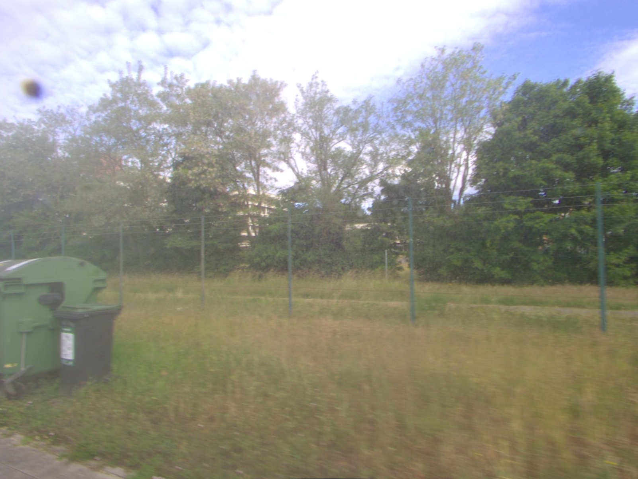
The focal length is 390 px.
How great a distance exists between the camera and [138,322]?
7.89 meters

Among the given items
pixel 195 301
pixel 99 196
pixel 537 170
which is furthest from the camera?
pixel 99 196

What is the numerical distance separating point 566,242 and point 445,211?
6.86m

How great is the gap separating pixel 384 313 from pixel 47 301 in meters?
6.45

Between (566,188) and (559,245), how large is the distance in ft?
7.83

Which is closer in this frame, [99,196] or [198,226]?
[99,196]

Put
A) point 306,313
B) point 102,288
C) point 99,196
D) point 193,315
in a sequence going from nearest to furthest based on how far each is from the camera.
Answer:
point 102,288 < point 306,313 < point 193,315 < point 99,196

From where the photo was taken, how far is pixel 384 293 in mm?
14422

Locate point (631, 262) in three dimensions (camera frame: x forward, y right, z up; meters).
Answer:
(16.81, 13.72, -0.95)

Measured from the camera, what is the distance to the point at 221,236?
26.1 meters

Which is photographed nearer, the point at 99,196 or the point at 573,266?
the point at 573,266

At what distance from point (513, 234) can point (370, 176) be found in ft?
33.1

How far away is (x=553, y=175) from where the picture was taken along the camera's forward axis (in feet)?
52.8

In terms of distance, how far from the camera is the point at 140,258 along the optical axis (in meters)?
27.6

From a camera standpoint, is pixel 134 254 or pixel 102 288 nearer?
pixel 102 288

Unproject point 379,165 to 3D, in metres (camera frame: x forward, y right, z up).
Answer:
(22.56, 3.51, 4.12)

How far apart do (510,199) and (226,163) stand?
51.7 feet

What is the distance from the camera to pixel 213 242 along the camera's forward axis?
24227 mm

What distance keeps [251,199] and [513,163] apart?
13977 mm

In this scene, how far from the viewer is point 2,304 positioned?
401 centimetres

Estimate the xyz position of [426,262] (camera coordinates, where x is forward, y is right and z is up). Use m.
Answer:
(19.26, 5.33, -1.11)

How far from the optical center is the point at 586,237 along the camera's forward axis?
1513 centimetres

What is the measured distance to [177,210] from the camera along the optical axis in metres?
28.2
